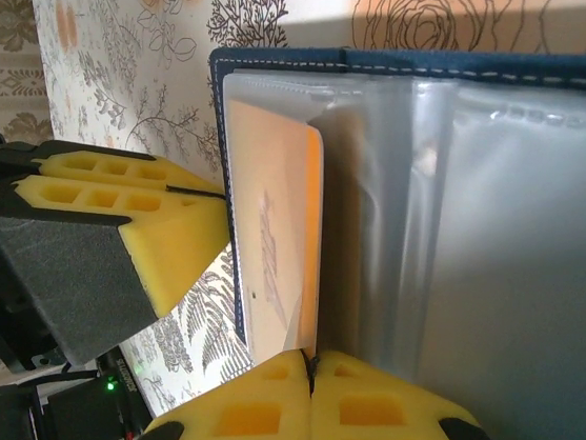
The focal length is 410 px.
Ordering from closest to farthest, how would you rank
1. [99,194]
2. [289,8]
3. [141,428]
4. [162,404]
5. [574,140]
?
1. [574,140]
2. [289,8]
3. [99,194]
4. [162,404]
5. [141,428]

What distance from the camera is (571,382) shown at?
6.1cm

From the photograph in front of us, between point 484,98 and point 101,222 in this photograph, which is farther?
point 101,222

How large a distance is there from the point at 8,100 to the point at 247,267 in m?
0.533

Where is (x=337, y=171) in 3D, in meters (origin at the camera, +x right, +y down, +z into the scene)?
(0.010, -0.011, 0.089)

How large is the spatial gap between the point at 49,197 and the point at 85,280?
0.027m

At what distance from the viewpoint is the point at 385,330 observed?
0.296 feet

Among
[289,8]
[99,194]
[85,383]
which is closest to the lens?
[289,8]

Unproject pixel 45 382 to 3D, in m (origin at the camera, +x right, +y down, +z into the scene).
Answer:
(-0.218, 0.143, 0.367)

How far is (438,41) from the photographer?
72 millimetres

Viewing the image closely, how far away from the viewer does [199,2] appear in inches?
5.51

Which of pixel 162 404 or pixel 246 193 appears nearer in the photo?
pixel 246 193

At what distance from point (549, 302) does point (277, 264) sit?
63mm

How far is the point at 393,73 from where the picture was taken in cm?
7.5

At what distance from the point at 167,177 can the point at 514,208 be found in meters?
0.117

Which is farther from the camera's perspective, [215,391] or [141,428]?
[141,428]

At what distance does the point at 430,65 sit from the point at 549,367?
0.173 feet

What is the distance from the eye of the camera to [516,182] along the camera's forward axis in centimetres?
6.1

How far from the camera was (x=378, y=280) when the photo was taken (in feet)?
0.289

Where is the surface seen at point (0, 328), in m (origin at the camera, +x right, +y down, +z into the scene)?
(-0.089, 0.033, 0.127)

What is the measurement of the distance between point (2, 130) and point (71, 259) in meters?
0.518

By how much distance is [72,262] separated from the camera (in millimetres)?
116

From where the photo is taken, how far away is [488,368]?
0.072 m
